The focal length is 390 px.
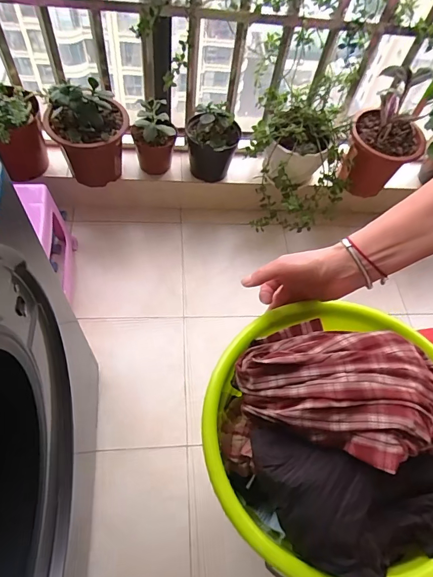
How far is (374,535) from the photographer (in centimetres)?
37.9

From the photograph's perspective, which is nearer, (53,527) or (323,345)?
(323,345)

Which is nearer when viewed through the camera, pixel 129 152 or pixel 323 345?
pixel 323 345

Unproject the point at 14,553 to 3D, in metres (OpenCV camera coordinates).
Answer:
(-0.239, 0.313, 0.455)

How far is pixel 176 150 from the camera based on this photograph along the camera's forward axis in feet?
3.52

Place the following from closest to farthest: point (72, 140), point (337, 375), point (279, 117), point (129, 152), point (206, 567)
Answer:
point (337, 375) < point (206, 567) < point (72, 140) < point (279, 117) < point (129, 152)

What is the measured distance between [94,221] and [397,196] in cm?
87.1

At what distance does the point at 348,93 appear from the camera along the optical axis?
1.01m

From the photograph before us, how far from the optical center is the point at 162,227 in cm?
107.1

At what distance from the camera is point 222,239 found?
1.08 meters

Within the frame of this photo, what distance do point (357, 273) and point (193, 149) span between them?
79.2 cm

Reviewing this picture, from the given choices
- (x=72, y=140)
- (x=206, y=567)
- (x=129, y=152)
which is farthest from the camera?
(x=129, y=152)

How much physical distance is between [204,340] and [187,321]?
0.07m

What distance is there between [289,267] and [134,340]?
0.55 meters

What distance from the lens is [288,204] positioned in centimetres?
97.1

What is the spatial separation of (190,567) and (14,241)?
73.9 cm

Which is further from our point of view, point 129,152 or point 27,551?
point 129,152

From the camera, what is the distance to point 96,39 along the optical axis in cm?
95.6

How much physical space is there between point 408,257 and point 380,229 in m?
0.04

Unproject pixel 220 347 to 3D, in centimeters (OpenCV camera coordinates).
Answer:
(0.9, 14.2, 92.0)

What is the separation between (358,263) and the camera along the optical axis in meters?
0.41

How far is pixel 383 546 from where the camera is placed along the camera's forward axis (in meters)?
0.39

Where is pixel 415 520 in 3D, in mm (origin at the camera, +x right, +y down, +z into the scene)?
(201, 236, 391)
